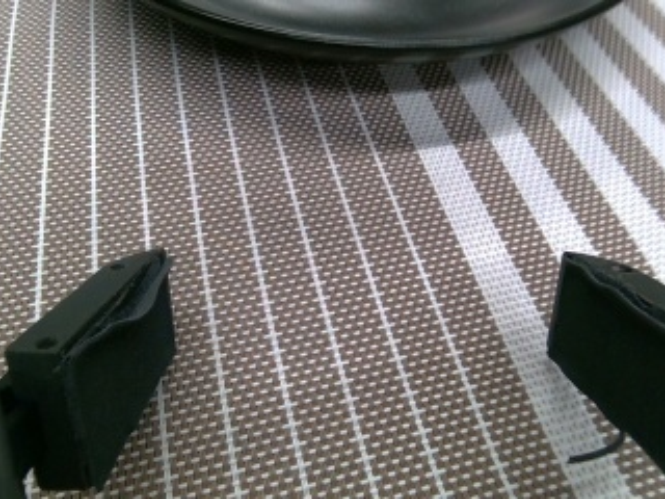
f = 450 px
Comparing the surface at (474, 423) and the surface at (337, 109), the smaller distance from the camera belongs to the surface at (474, 423).
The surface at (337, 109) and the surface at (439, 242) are 52 mm apart.
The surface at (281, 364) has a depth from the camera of 99 mm.
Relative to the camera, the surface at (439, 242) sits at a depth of 116 mm.
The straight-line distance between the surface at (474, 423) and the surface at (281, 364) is 43 mm.
